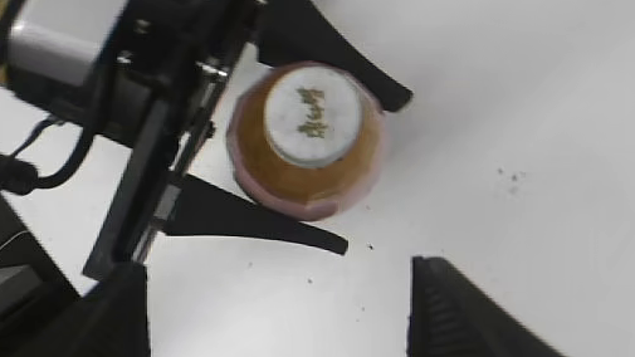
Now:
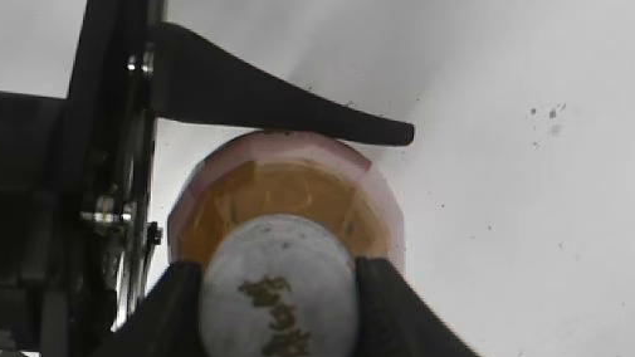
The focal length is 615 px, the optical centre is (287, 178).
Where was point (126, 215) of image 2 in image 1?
[222, 72]
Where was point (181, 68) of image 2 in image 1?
[282, 5]
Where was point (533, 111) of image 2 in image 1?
[500, 171]
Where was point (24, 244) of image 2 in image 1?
[165, 59]
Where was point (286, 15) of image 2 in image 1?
hidden
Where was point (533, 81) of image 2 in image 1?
[506, 151]
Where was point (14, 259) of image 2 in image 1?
[156, 66]
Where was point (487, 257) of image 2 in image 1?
hidden
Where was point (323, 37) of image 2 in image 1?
hidden
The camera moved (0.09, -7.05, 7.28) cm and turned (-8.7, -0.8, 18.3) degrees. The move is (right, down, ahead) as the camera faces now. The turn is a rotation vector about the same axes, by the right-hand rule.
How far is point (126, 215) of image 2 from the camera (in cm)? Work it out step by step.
In image 1: (222, 72)
Lens distortion: small
Corrected for the turn = (222, 72) rotated by (8.7, 0.8, -18.3) degrees = (182, 0)
Disparity in y = 0 - 215 = -215 px
Pixels from centre = 0 - 178 = -178 px
Depth = (focal length × move down - pixels from centre × move ahead) / disparity = (615 × (-7.05) - (-178) × 7.28) / (-215) = (-4335.75 - (-1295.84)) / (-215) = -3039.91 / (-215) = 14.1 cm
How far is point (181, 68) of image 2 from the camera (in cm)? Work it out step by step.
In image 1: (282, 5)
Lens distortion: small
Corrected for the turn = (282, 5) rotated by (8.7, 0.8, -18.3) degrees = (218, -90)
Disparity in y = -90 - 68 = -158 px
Pixels from centre = -90 - 178 = -268 px
Depth = (focal length × move down - pixels from centre × move ahead) / disparity = (615 × (-7.05) - (-268) × 7.28) / (-158) = (-4335.75 - (-1951.04)) / (-158) = -2384.71 / (-158) = 15.1 cm
